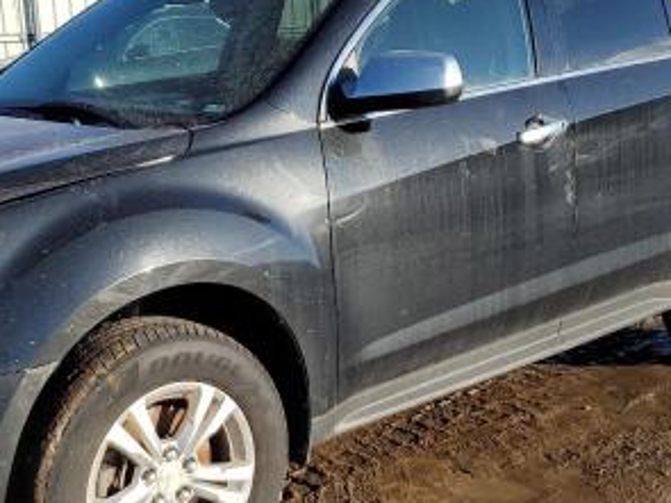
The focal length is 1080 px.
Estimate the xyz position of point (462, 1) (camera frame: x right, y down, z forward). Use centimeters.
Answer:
(42, -84, 369)

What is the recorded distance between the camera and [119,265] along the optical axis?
8.55 ft

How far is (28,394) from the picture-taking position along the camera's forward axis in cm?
246

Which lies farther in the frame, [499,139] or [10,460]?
[499,139]

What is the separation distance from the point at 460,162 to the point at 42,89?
1463 mm

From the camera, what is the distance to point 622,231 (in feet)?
13.4

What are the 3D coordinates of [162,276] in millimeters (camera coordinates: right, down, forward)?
(-437, 63, 2690)

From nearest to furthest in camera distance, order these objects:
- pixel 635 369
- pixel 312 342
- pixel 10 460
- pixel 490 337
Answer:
pixel 10 460, pixel 312 342, pixel 490 337, pixel 635 369

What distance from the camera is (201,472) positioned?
2.85 metres

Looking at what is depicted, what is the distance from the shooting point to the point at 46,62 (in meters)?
3.92

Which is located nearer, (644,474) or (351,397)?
(351,397)

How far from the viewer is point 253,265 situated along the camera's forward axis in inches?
114

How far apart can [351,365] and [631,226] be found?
4.78 ft

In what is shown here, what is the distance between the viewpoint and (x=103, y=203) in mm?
2659

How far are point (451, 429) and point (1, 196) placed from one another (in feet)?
7.38

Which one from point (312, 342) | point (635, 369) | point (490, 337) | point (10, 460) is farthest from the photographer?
point (635, 369)

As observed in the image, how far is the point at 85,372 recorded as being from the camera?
2.57m

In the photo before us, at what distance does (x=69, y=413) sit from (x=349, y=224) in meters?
1.02

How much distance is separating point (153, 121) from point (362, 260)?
73cm

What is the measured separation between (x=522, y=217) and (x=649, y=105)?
86 centimetres

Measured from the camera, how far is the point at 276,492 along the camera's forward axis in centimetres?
303

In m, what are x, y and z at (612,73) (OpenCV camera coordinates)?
(1.00, -0.65, 4.08)
